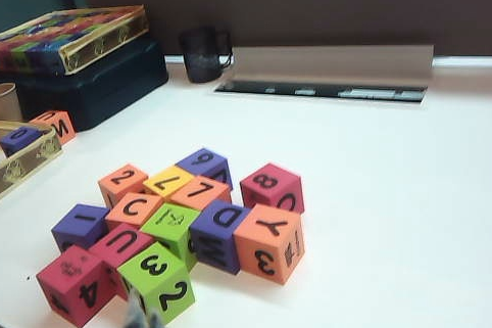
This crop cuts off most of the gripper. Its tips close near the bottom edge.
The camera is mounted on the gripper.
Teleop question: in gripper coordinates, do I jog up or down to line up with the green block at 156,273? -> Move the gripper down.
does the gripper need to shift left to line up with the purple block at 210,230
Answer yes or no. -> no
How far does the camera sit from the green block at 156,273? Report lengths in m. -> 0.439 m from the camera.
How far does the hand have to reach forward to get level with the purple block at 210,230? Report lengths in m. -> Around 0.296 m to go.
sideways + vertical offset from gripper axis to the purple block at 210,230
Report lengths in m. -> You'd move 0.025 m right and 0.244 m down.
